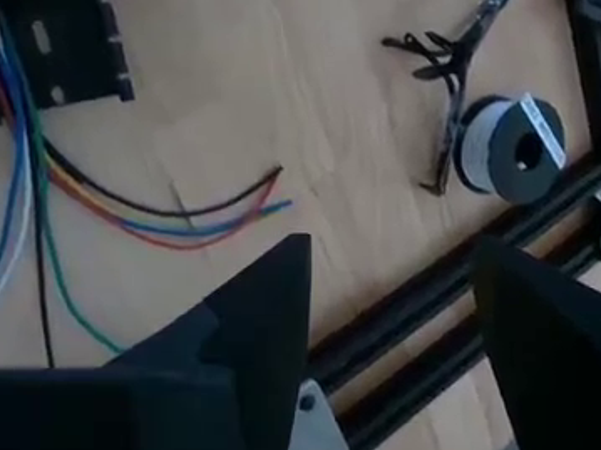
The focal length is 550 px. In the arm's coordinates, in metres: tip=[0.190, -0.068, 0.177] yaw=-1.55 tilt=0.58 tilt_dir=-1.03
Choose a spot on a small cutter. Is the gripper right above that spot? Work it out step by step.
Small cutter: at (467, 40)
Going straight down, the gripper lands at: (175, 170)
Error right in the image ≈ 0.176 m
Error up in the image ≈ 0.074 m
Image right, in the arm's axes = (cos(yaw), sin(yaw)) = (cos(-1.55), sin(-1.55)) = (0.021, -1.000)
Image up, in the arm's axes = (-sin(yaw), cos(yaw)) = (1.000, 0.021)
Move = error right × image right + error up × image up = 0.176 × (0.021, -1.000) + 0.074 × (1.000, 0.021) = (0.078, -0.174) m
Target = tip + move = (0.190, -0.068) + (0.078, -0.174) = (0.268, -0.242) m
Distance to move = √(0.078² + (-0.174)²) = 0.191 m
Lined up (within 0.02 m)? 0.191 ≥ 0.02, so no
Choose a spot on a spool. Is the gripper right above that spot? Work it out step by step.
Spool: at (511, 149)
Going straight down, the gripper lands at: (175, 170)
Error right in the image ≈ 0.199 m
Error up in the image ≈ 0.008 m
Image right, in the arm's axes = (cos(yaw), sin(yaw)) = (cos(-1.55), sin(-1.55)) = (0.021, -1.000)
Image up, in the arm's axes = (-sin(yaw), cos(yaw)) = (1.000, 0.021)
Move = error right × image right + error up × image up = 0.199 × (0.021, -1.000) + 0.008 × (1.000, 0.021) = (0.012, -0.199) m
Target = tip + move = (0.190, -0.068) + (0.012, -0.199) = (0.202, -0.267) m
Distance to move = √(0.012² + (-0.199)²) = 0.199 m
Lined up (within 0.02 m)? 0.199 ≥ 0.02, so no
